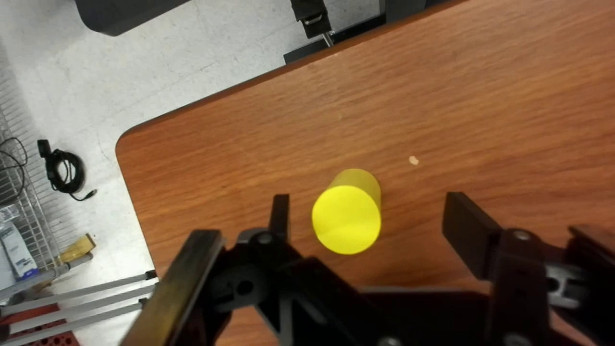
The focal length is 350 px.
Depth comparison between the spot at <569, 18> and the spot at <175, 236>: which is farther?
spot at <175, 236>
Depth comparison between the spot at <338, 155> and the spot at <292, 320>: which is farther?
spot at <338, 155>
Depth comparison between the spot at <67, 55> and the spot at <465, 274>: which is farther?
spot at <67, 55>
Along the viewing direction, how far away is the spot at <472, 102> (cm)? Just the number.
18.5
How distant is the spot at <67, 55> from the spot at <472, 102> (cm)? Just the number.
123.5
